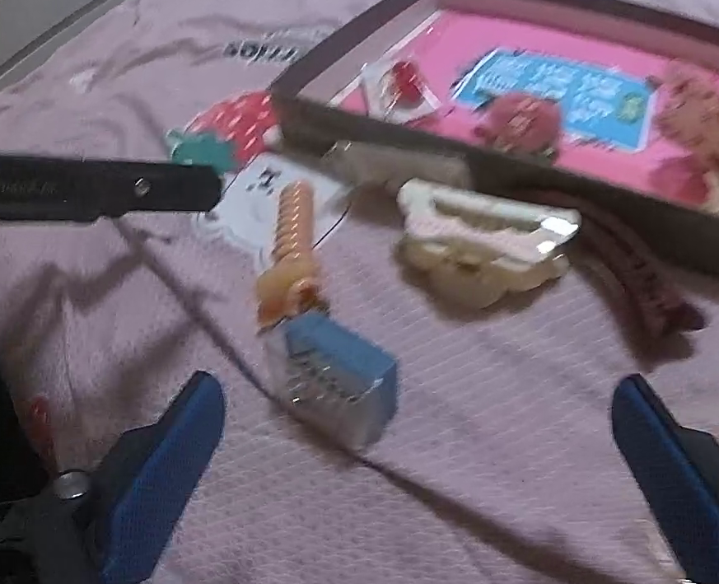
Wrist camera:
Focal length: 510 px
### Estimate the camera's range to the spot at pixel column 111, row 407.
7.9 in

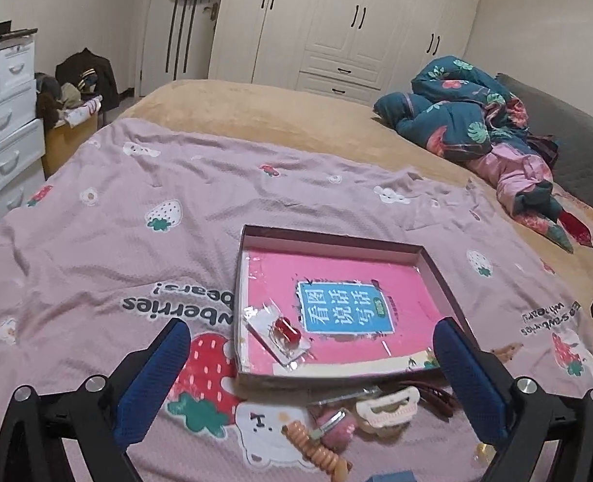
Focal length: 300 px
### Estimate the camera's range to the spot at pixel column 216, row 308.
13.3 in

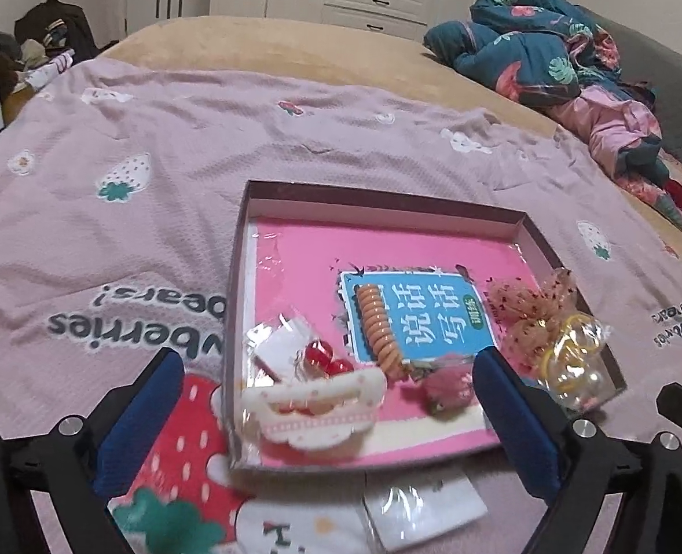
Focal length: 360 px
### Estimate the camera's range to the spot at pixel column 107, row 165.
11.9 in

